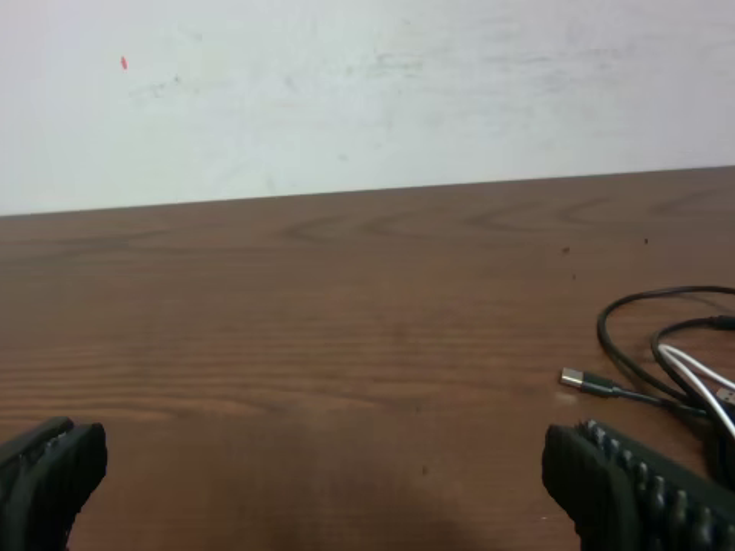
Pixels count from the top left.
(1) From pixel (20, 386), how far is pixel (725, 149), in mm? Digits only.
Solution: 774
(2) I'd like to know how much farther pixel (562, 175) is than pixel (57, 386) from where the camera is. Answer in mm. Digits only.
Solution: 287
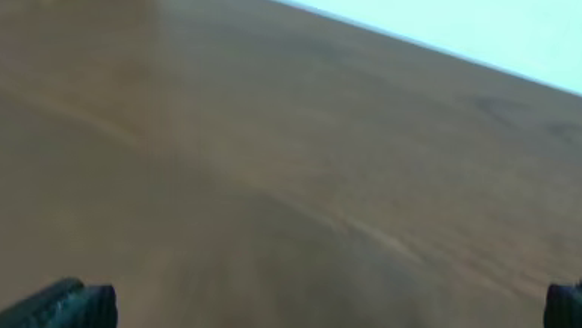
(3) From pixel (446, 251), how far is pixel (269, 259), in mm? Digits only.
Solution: 131
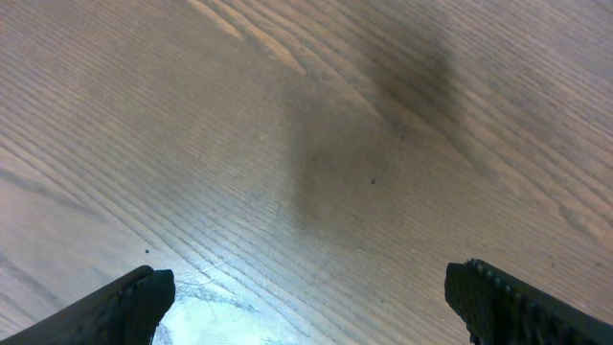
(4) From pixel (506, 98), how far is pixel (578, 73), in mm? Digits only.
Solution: 72
